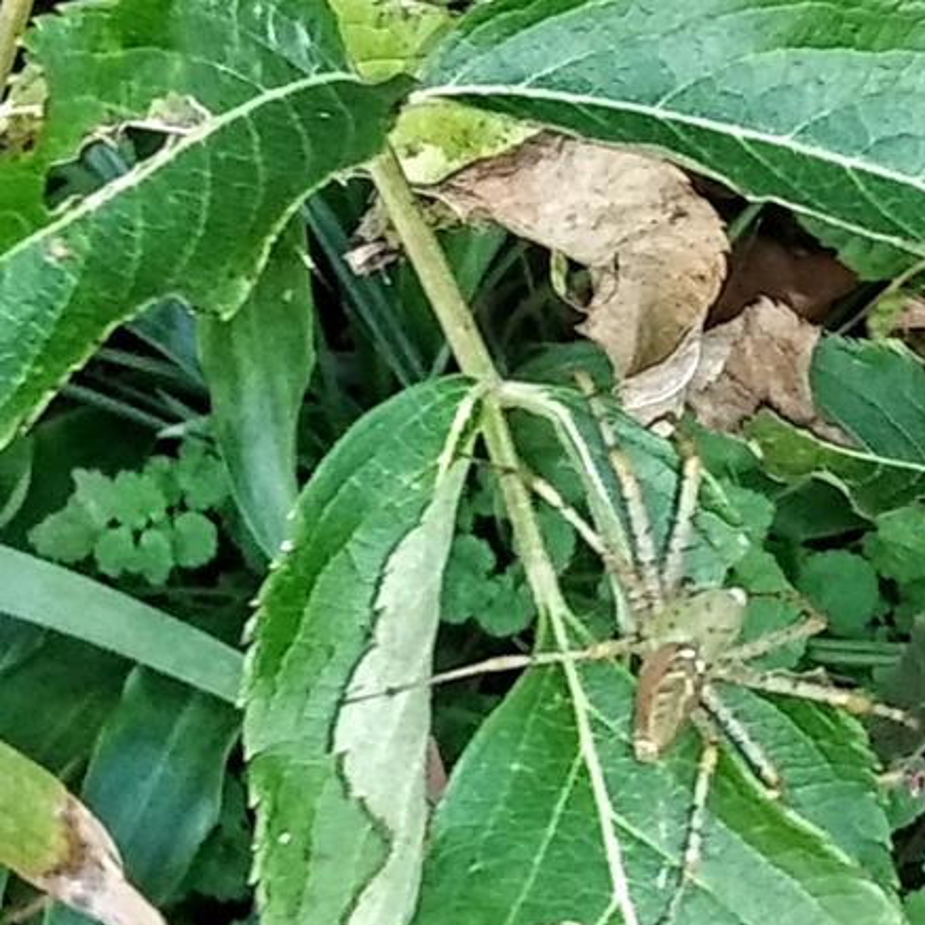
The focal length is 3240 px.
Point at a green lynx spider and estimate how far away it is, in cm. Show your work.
Pixel: (678, 630)
Endpoints: (590, 402), (780, 786)
Apparent size = sqrt((780 - 590)**2 + (786 - 402)**2) = 428 px
Real size ~ 4.3 cm
Depth = focal length * real size / apparent size = 3240 * 4.3 / 428 = 32.6 cm
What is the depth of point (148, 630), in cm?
36.1
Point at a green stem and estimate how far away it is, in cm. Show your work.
Pixel: (476, 370)
Endpoints: (387, 150), (564, 645)
Apparent size = sqrt((564 - 387)**2 + (645 - 150)**2) = 526 px
Real size ~ 4.9 cm
Depth = focal length * real size / apparent size = 3240 * 4.9 / 526 = 30.2 cm
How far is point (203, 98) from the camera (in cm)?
26.5
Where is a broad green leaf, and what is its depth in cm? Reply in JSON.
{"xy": [353, 716], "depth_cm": 28.4}
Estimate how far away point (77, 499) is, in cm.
37.3
